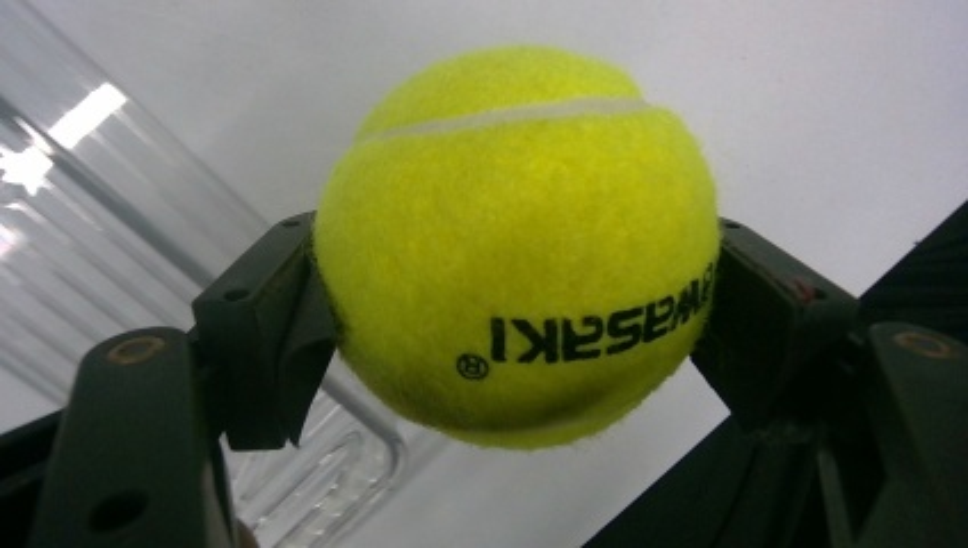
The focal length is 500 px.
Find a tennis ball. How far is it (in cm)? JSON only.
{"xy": [514, 231], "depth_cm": 5.4}
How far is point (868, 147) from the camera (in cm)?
20.4
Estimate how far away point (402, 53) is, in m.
0.165
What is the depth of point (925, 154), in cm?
20.9
